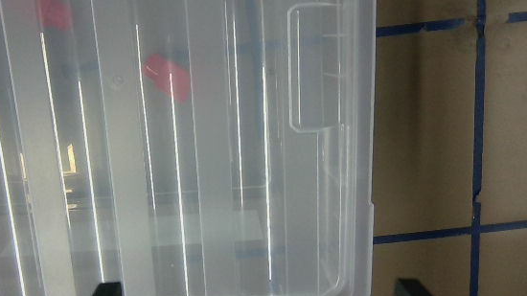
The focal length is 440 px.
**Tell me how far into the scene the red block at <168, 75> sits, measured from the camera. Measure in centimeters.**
37.9

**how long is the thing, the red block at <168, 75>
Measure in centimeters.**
4.5

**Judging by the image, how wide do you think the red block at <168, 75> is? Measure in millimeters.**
26

